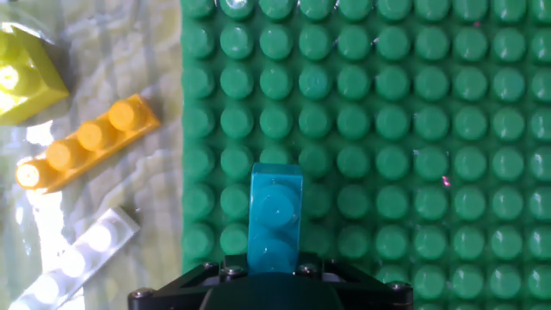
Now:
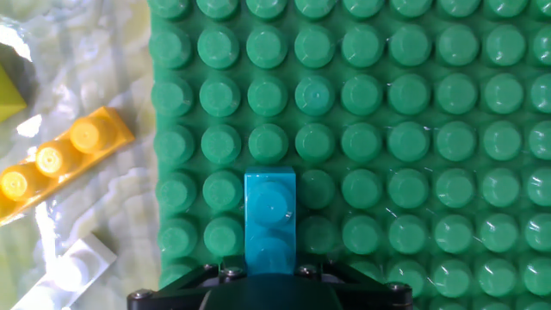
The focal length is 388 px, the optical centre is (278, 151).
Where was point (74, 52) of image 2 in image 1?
[112, 50]
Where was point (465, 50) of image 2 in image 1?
[438, 47]
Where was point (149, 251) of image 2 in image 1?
[168, 224]
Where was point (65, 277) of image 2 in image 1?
[97, 239]
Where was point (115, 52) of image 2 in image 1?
[147, 51]
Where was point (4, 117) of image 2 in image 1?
[49, 103]
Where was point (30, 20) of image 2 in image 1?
[78, 22]
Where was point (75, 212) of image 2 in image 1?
[105, 187]
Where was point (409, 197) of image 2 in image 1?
[394, 168]
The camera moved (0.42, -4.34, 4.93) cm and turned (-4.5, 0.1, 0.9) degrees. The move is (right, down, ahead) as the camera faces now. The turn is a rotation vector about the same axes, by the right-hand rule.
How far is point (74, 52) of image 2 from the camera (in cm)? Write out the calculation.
Same point in image 1: (112, 50)
Lens distortion: small
With the camera's turn undone = (112, 50) rotated by (4.5, -0.1, -0.9) degrees = (105, 19)
Parallax in y = 19 - 52 = -33 px
Pixels from centre = 19 - 151 = -132 px
Depth = (focal length · move down - pixels from centre · move ahead) / parallax = (388 · (-4.34) - (-132) · 4.93) / (-33) = (-1683.92 - (-650.76)) / (-33) = -1033.16 / (-33) = 31.3 cm
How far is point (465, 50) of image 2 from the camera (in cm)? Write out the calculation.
Same point in image 1: (438, 47)
Lens distortion: small
With the camera's turn undone = (438, 47) rotated by (4.5, -0.1, -0.9) degrees = (439, 11)
Parallax in y = 11 - 50 = -39 px
Pixels from centre = 11 - 151 = -140 px
Depth = (focal length · move down - pixels from centre · move ahead) / parallax = (388 · (-4.34) - (-140) · 4.93) / (-39) = (-1683.92 - (-690.2)) / (-39) = -993.72 / (-39) = 25.5 cm
